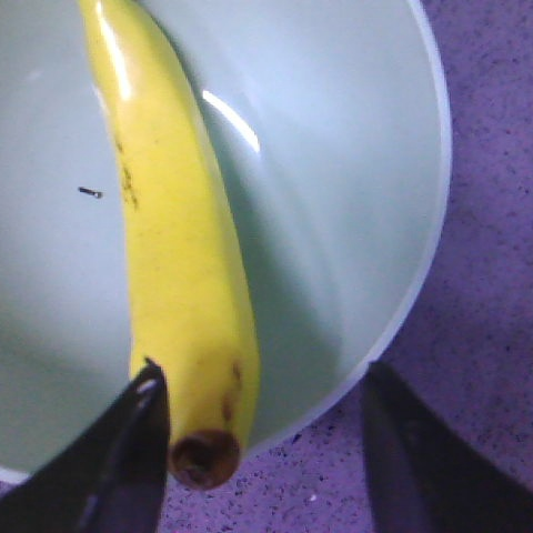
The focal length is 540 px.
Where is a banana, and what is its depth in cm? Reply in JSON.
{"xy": [189, 299], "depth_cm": 15.9}
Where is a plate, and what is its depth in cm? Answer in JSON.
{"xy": [322, 94], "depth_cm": 21.0}
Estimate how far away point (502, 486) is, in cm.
7.2
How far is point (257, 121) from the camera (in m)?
0.235
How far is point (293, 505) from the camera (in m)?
0.252
